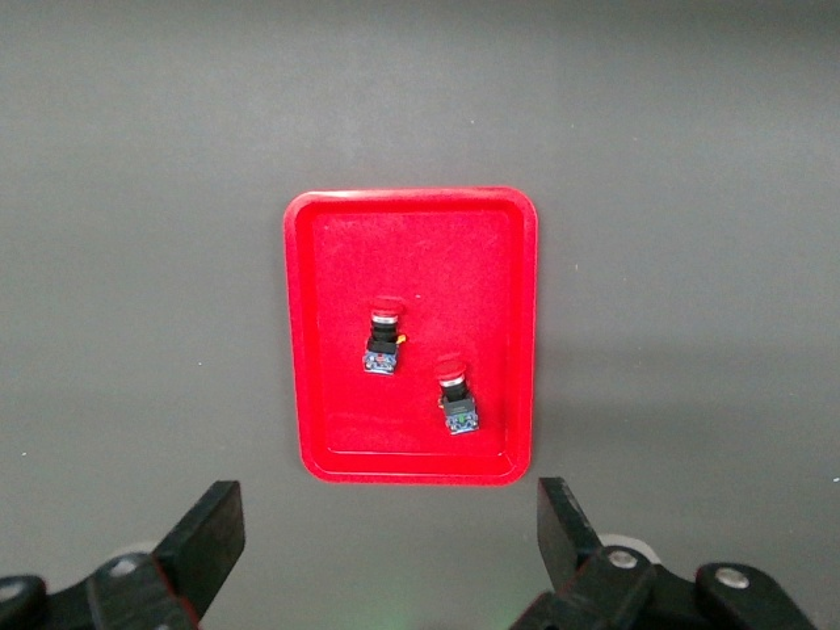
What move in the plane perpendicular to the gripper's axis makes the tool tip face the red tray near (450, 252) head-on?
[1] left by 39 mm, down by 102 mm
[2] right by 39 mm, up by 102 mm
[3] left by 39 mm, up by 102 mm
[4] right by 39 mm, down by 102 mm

[2] right by 39 mm, up by 102 mm

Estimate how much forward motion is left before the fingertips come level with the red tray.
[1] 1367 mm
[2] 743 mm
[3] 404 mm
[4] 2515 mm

[3] 404 mm

